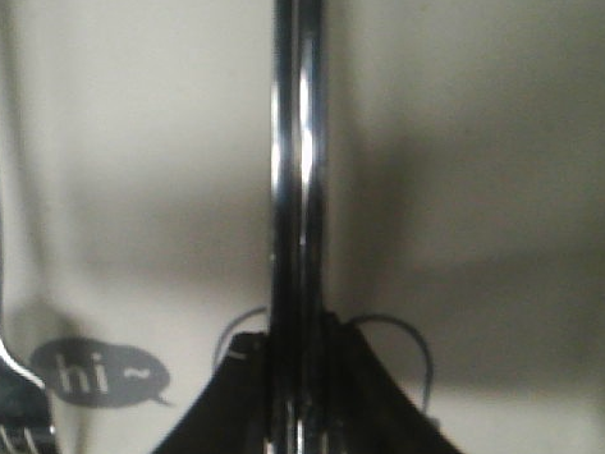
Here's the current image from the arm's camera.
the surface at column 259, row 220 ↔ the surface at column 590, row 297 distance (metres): 0.066
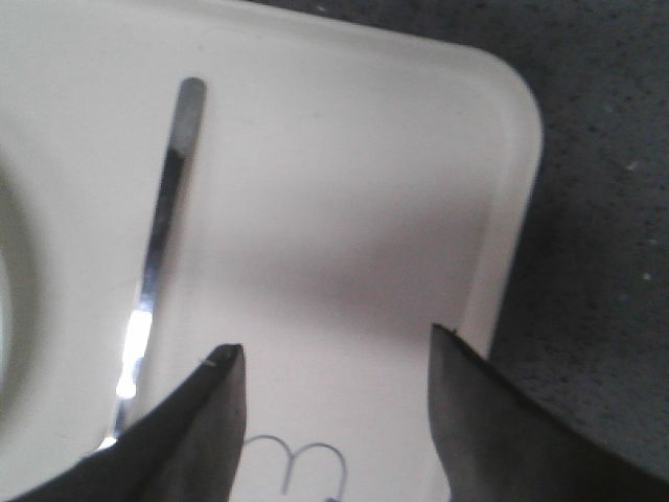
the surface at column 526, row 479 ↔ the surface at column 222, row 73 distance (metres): 0.167
